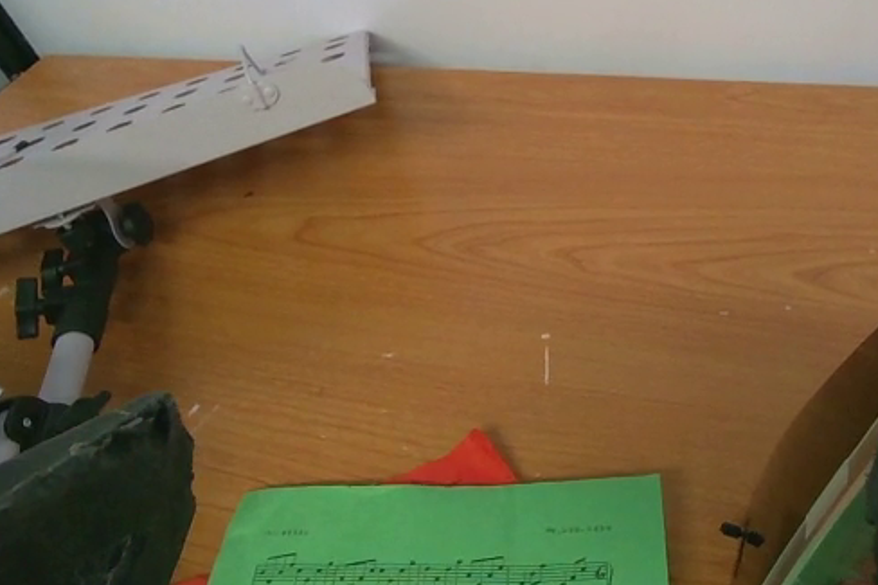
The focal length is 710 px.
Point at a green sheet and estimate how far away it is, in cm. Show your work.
Position in the image: (565, 551)
Edge pixels: (222, 551), (664, 551)
Apparent size = 664 - 222 = 442 px
Physical size ≈ 20.9 cm
Distance = focal length × physical size / apparent size = 710 × 20.9 / 442 = 33.6 cm
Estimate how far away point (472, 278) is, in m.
0.443
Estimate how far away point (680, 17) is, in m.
0.538
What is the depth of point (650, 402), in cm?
36.6
